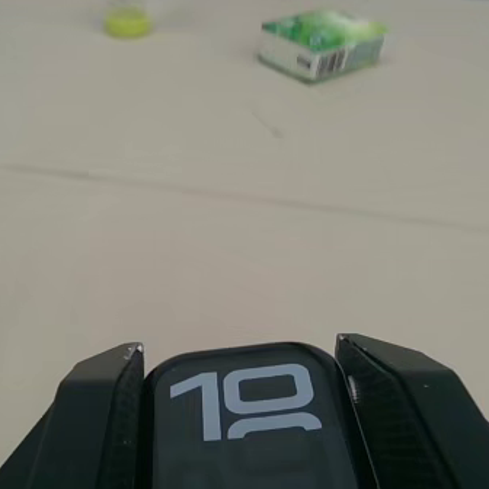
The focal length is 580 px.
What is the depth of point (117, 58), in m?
0.41
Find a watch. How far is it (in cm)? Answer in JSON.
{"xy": [249, 457], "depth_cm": 8.1}
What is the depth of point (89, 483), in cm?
6.3
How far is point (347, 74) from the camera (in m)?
0.40
